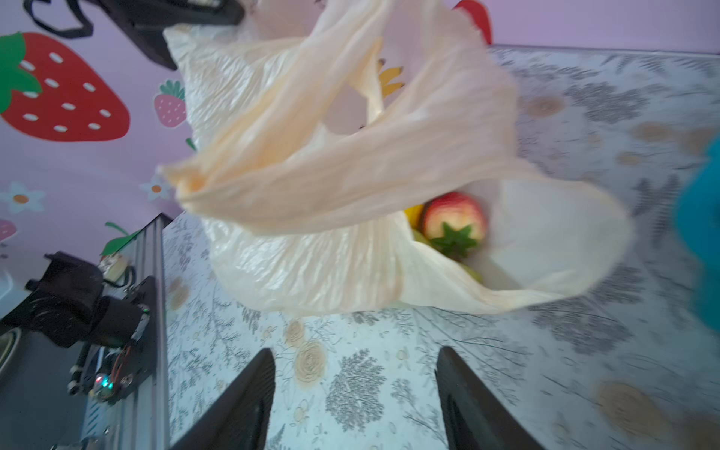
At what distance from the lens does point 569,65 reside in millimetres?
353

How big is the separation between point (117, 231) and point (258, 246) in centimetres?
67.3

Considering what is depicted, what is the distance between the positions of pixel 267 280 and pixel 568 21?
537 mm

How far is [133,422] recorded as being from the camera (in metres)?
0.321

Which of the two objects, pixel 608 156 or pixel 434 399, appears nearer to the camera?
pixel 434 399

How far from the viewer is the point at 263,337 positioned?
31.1 centimetres

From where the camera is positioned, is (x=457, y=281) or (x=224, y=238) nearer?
(x=457, y=281)

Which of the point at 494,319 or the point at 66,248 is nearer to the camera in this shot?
the point at 494,319

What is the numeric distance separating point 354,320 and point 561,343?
181mm

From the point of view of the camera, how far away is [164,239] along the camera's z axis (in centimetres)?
56.7

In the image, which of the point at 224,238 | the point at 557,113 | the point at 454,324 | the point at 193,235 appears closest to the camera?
the point at 224,238

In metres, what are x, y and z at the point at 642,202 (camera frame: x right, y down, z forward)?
(0.258, -0.014, 0.226)

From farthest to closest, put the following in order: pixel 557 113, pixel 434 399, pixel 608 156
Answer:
pixel 557 113 → pixel 608 156 → pixel 434 399

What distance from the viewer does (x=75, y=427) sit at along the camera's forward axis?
1.163ft

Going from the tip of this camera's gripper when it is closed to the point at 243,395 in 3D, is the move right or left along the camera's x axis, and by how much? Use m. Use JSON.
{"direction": "left", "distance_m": 0.030}

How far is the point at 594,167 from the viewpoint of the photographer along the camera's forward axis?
26.1cm

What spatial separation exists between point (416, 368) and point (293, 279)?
141 mm

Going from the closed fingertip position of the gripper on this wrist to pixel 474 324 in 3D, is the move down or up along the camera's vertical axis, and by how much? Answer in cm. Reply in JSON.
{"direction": "down", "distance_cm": 3.8}

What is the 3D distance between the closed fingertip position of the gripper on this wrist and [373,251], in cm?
9.3

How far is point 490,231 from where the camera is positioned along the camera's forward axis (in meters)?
0.241

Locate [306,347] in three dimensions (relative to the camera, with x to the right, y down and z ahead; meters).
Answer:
(-0.055, 0.134, 0.280)

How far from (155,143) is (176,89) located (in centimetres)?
12.2

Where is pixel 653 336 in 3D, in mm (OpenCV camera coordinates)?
(210, 77, 178)

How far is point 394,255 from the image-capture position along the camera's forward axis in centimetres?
18.7

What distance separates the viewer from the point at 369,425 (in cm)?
21.7

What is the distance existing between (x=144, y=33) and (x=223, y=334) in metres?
0.316

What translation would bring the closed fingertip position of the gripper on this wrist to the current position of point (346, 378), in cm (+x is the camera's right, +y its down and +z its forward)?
(-0.9, 9.6, 15.2)
